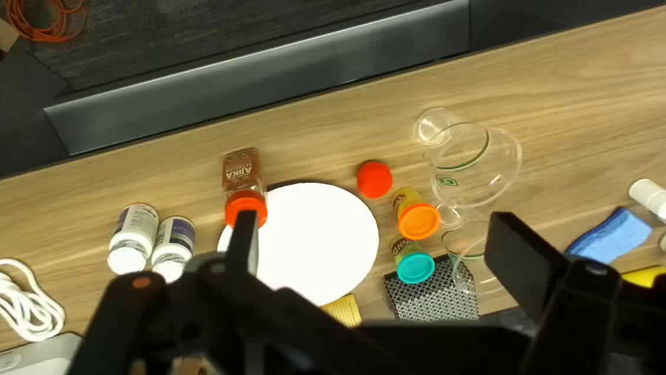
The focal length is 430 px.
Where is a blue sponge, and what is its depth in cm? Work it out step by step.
Position in the image: (620, 233)
Endpoints: (597, 225), (620, 256)
Apparent size = sqrt((620 - 597)**2 + (256 - 225)**2) = 39 px
Physical size ~ 6.1 cm
Distance from the camera = focal length * physical size / apparent size = 430 * 6.1 / 39 = 67.3 cm
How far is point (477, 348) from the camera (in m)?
0.089
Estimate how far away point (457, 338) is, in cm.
9.2
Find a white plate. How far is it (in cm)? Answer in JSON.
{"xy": [318, 235], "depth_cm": 58.9}
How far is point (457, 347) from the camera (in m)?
0.089
